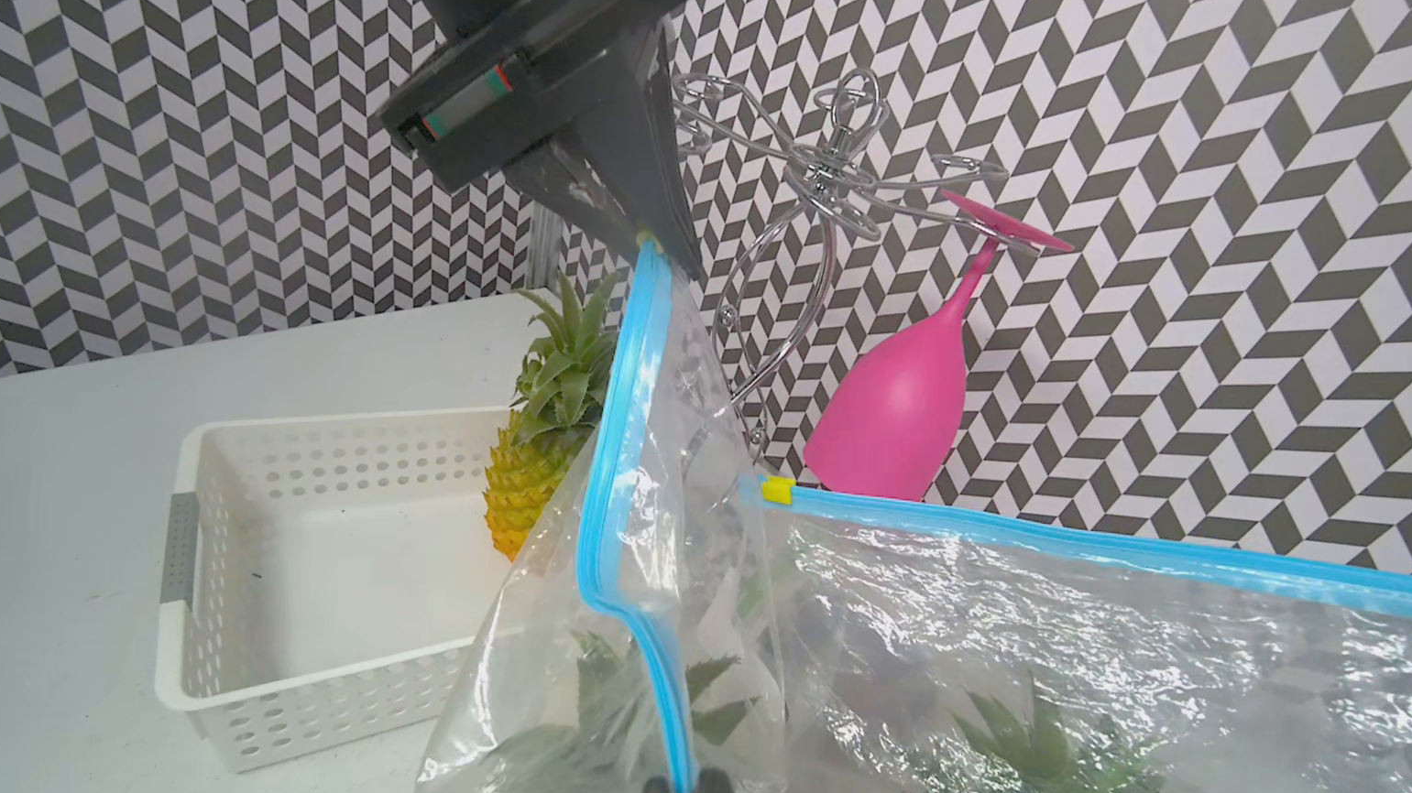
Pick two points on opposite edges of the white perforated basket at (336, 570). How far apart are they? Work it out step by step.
Physical span ≈ 21.7 cm
Edges: (332, 418), (332, 744)
Span in pixels = 744 - 418 = 326 px
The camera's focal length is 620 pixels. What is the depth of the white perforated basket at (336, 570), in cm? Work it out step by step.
Depth = focal length × physical span / span in pixels = 620 × 21.7 / 326 = 41.3 cm
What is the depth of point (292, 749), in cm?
34.9
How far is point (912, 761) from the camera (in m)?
0.22
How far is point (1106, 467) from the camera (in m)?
0.47
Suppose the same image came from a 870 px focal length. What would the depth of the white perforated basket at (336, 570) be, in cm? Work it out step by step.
Depth = focal length × physical span / span in pixels = 870 × 21.7 / 326 = 57.9 cm
